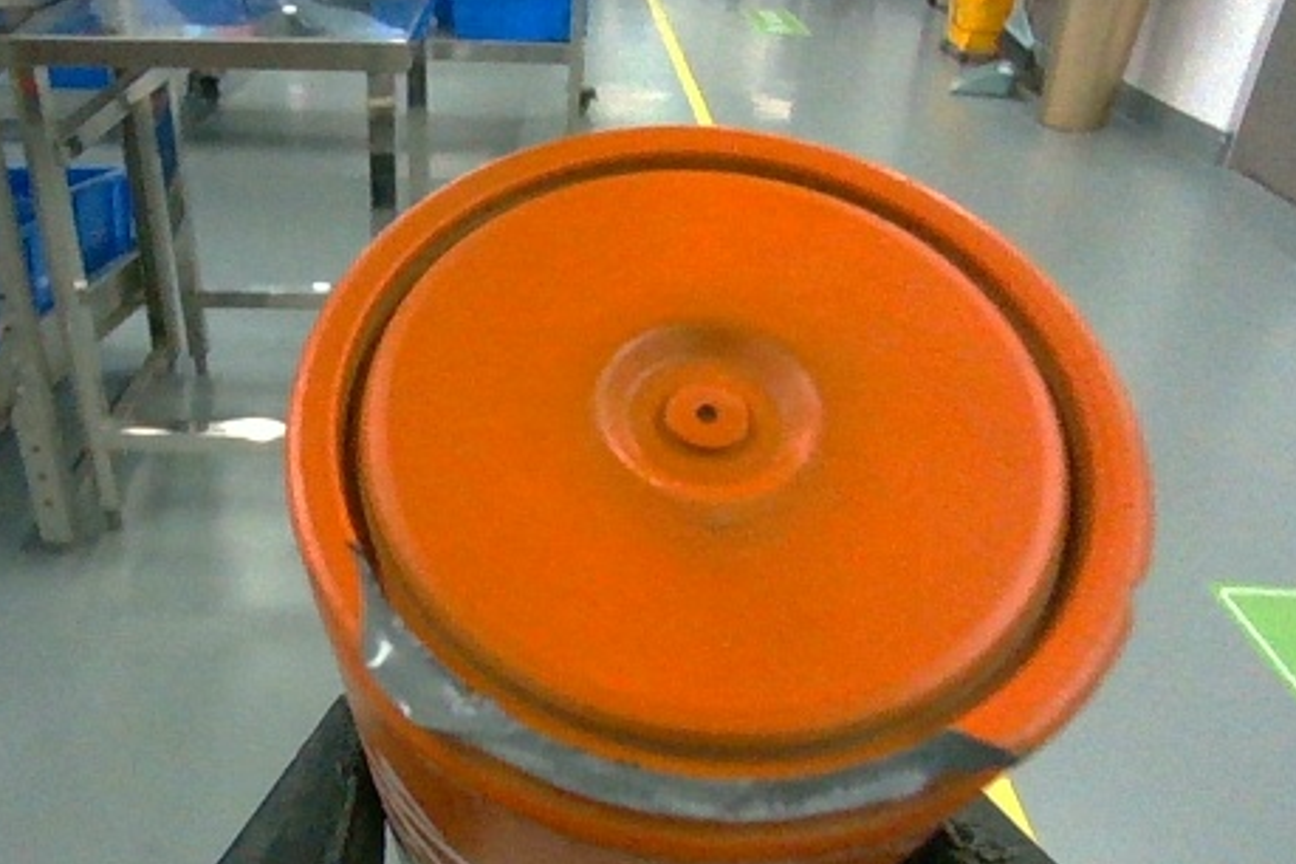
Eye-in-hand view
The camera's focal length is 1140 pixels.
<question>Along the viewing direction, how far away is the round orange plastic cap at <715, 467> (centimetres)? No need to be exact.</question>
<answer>Approximately 6cm.</answer>
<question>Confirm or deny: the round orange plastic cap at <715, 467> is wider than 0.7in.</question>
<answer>Yep.</answer>
